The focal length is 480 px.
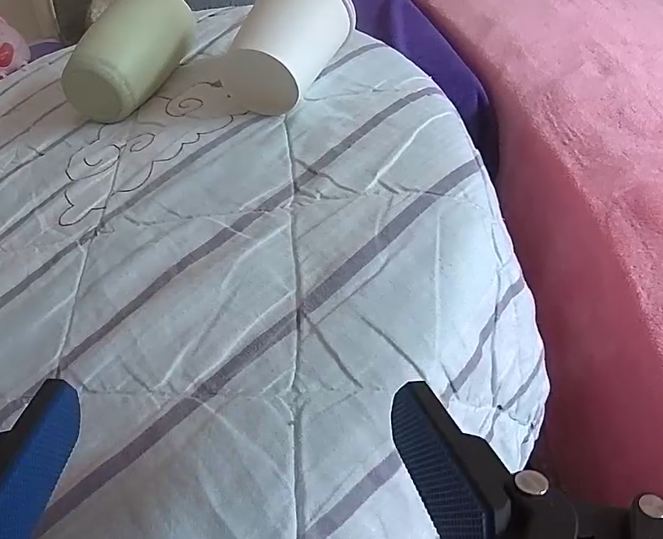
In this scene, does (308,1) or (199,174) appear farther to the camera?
(308,1)

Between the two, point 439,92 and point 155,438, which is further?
point 439,92

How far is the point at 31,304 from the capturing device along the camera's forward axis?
0.211 meters

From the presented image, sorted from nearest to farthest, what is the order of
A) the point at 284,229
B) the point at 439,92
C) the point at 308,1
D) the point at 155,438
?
the point at 155,438 < the point at 284,229 < the point at 308,1 < the point at 439,92

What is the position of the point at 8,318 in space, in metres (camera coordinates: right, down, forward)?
(-0.165, 0.026, 0.207)

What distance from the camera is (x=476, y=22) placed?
0.692 meters

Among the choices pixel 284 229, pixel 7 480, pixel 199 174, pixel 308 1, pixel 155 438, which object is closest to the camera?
pixel 7 480

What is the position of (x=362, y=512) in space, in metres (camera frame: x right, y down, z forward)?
(0.014, 0.084, 0.152)

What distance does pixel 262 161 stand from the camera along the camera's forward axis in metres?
0.259

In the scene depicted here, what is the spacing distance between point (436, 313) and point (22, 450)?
0.159 meters

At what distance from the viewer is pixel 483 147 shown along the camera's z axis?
605mm

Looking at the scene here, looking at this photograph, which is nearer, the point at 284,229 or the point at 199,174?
the point at 284,229

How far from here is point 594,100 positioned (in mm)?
531

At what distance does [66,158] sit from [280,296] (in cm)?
21.1

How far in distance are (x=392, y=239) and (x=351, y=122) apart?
96mm

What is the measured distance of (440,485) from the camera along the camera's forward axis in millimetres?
93

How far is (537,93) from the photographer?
55.2 cm

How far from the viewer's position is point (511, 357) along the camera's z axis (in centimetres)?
24.4

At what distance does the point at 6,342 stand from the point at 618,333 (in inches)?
18.52

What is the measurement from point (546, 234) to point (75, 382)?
495 millimetres

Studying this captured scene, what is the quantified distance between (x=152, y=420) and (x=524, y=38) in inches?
28.78

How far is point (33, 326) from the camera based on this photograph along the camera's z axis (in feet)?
0.661

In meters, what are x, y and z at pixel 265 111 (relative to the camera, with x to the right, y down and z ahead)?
(-0.040, -0.100, 0.292)
